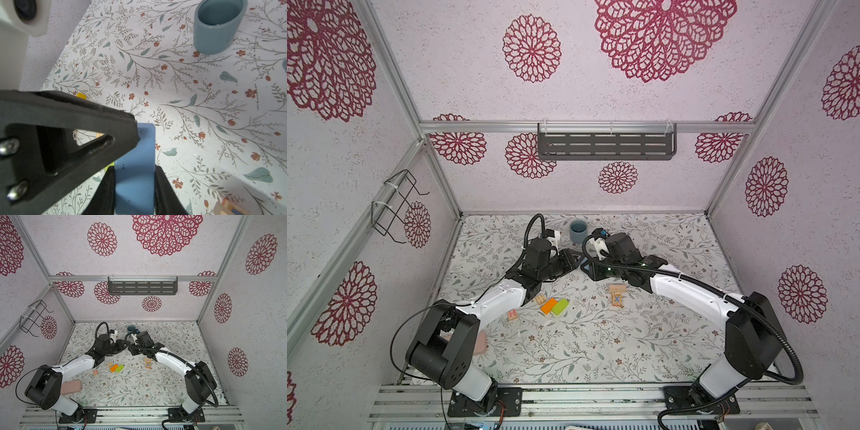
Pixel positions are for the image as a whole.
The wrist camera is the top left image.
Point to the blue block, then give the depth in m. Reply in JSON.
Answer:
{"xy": [137, 174], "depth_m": 0.083}

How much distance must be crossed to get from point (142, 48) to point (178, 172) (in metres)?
0.299

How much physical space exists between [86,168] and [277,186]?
26.7 cm

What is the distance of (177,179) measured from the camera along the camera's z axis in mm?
229

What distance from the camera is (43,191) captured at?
0.058 m

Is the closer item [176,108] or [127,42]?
[176,108]

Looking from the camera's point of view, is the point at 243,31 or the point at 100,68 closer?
the point at 243,31

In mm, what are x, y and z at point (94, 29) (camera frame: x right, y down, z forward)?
(-183, -274, 434)

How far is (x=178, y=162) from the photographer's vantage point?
0.236 m

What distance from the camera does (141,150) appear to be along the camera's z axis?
8.3 centimetres

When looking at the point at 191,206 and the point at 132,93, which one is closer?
the point at 191,206

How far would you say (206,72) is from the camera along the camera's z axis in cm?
26.4

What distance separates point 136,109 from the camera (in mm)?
293

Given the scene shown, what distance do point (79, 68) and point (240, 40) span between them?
0.447m

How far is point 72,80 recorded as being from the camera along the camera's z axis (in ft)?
1.315

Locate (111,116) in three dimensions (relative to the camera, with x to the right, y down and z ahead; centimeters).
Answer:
(-1.8, 0.5, 6.9)

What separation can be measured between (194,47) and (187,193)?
27.7cm

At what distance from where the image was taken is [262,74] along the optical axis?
9.14 inches
